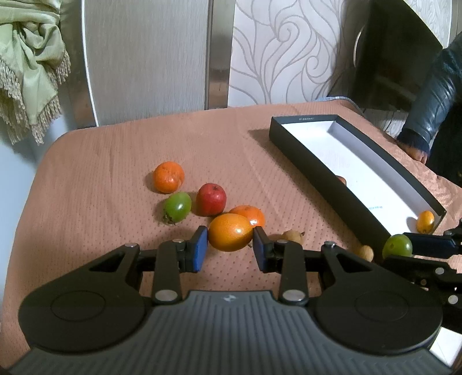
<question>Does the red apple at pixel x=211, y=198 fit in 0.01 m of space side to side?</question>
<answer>no</answer>
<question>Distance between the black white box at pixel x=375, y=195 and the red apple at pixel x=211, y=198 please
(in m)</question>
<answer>about 0.25 m</answer>
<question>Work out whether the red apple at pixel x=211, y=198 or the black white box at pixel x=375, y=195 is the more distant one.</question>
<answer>the black white box</answer>
